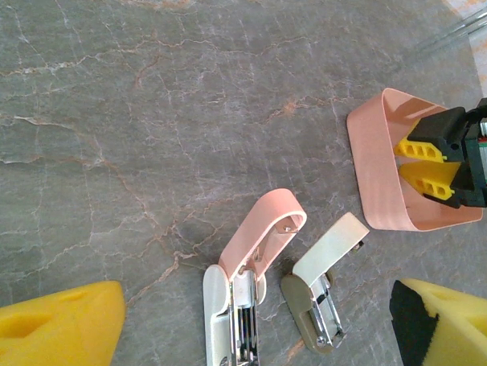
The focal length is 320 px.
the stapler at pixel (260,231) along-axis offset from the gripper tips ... 2 inches
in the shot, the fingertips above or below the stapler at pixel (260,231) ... below
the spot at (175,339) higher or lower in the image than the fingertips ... lower
